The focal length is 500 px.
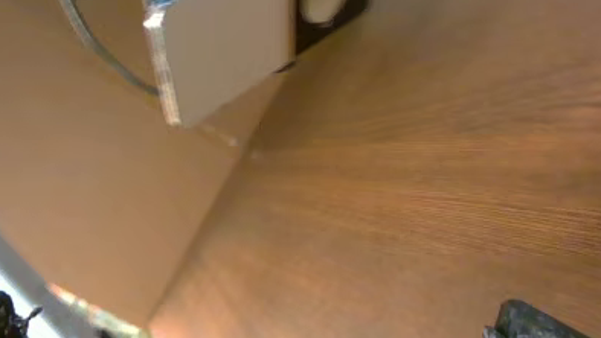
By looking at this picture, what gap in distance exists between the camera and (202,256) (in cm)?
85.9

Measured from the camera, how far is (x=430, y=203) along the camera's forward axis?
0.399 metres

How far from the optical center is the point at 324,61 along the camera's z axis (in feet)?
2.782

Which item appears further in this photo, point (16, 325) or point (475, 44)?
point (475, 44)

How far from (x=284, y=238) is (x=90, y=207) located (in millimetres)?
507

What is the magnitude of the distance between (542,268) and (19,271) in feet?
1.156

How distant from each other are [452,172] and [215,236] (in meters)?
0.536

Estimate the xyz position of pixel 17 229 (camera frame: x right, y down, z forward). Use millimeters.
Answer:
(-526, 113, 885)

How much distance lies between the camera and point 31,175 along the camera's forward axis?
0.891m

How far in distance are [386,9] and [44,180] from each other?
68.3cm

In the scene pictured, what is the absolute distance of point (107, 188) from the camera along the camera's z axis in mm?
938

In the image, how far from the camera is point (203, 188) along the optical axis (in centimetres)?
99.8

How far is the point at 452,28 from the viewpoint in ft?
1.693

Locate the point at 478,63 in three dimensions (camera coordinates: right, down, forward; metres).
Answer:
(0.155, -0.094, 0.443)

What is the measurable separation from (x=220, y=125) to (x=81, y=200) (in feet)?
1.011

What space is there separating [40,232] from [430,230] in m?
0.785

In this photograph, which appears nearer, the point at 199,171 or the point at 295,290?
the point at 295,290

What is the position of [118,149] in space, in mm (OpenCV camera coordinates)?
(-358, -38, 943)

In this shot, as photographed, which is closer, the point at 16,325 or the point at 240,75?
the point at 16,325

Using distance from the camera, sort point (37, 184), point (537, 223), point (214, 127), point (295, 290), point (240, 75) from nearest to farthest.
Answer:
point (240, 75), point (537, 223), point (295, 290), point (37, 184), point (214, 127)

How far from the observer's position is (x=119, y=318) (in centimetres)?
95.0

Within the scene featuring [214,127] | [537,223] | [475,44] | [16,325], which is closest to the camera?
[16,325]

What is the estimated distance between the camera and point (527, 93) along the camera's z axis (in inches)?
14.55
